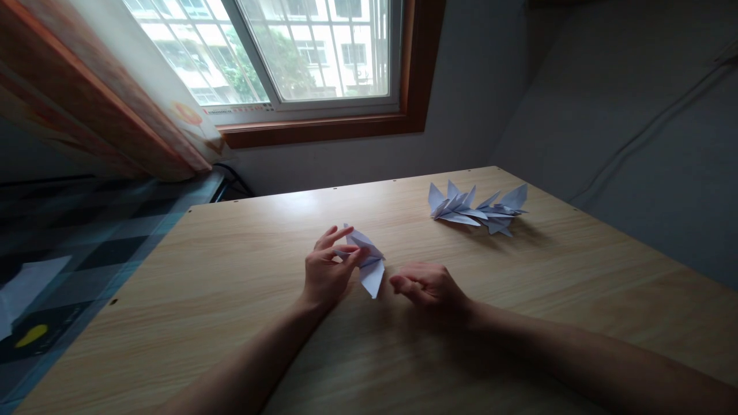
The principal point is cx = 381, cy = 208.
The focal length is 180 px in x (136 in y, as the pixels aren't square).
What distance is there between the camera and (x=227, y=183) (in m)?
0.824

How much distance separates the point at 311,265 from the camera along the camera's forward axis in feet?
0.807

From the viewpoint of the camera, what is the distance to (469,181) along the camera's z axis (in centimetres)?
56.8

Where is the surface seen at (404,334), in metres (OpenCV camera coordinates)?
(0.029, 0.215, 0.236)

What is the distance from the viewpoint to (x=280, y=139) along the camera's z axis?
0.848 metres

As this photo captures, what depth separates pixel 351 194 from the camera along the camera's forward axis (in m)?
0.505

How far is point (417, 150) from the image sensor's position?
1044mm

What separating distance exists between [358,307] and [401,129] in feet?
3.235

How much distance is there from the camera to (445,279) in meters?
0.221

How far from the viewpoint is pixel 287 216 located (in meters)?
0.433

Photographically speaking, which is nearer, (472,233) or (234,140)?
(472,233)

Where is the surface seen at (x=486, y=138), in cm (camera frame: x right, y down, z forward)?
(61.0, -53.8, 107.5)

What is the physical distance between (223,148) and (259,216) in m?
0.635

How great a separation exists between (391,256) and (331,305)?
13.9 cm

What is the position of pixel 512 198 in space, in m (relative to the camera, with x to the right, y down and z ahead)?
(0.269, -0.027, 0.380)

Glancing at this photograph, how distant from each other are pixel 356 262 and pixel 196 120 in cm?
94.0

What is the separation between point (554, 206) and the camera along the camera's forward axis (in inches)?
17.21

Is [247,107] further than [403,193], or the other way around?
[247,107]

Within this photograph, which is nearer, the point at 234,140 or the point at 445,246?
the point at 445,246

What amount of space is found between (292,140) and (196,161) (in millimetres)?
381

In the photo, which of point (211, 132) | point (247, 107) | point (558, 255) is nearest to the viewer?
point (558, 255)

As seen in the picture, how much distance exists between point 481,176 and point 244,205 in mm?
678

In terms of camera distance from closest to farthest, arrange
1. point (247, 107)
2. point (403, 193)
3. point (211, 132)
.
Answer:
point (403, 193), point (211, 132), point (247, 107)
